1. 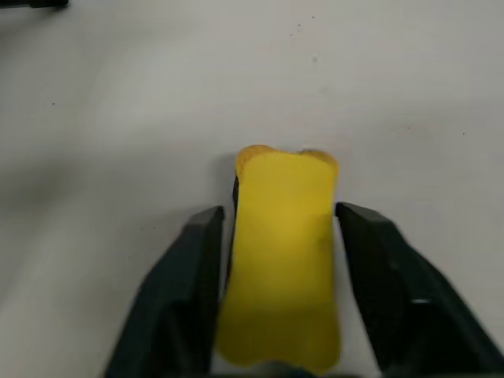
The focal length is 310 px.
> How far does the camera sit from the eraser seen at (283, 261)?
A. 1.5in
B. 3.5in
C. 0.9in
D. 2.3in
B. 3.5in
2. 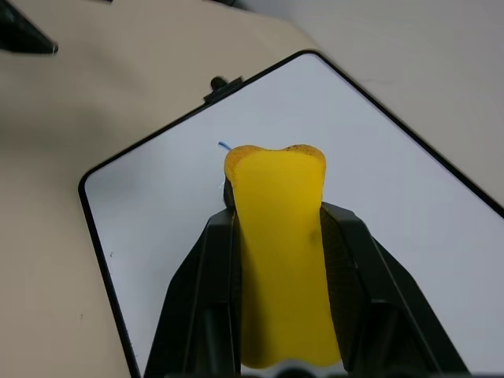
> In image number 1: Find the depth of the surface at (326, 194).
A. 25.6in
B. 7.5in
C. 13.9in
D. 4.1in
D. 4.1in
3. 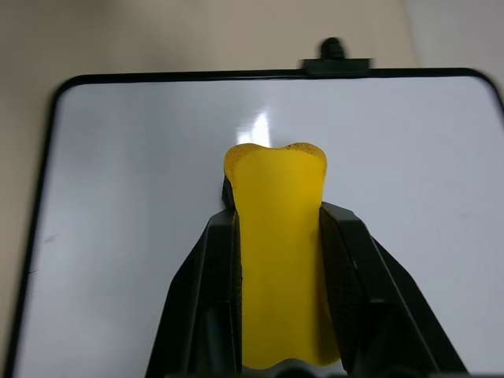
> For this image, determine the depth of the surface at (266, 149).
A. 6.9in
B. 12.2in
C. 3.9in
C. 3.9in
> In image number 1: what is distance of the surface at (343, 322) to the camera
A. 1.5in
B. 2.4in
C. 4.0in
C. 4.0in
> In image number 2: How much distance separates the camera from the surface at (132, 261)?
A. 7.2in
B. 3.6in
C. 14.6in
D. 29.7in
A. 7.2in
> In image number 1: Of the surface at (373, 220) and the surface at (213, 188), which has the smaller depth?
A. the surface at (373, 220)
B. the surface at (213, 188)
A. the surface at (373, 220)
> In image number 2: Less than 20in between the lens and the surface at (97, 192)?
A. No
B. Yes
B. Yes
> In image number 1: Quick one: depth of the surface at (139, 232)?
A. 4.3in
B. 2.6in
A. 4.3in
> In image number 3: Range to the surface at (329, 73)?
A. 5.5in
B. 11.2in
A. 5.5in
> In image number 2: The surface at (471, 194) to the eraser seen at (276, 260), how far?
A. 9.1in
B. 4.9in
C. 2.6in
B. 4.9in
